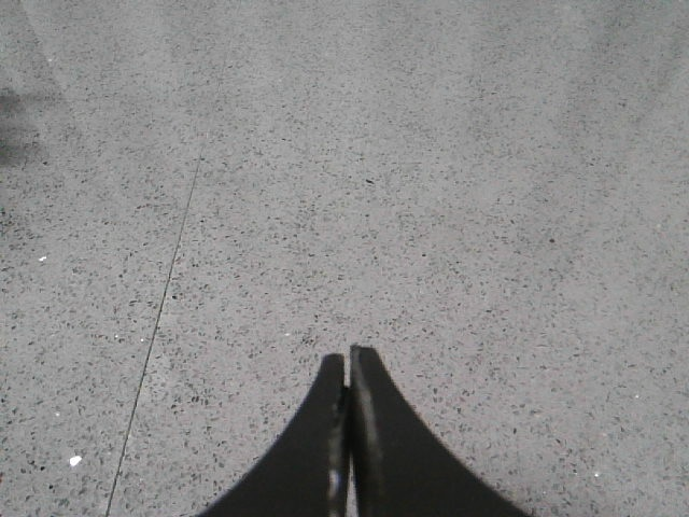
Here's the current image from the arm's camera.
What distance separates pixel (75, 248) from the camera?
Around 13.1in.
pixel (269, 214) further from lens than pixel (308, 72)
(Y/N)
N
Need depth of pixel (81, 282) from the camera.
Roughly 12.4in.
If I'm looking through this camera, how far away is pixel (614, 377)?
About 11.0in.
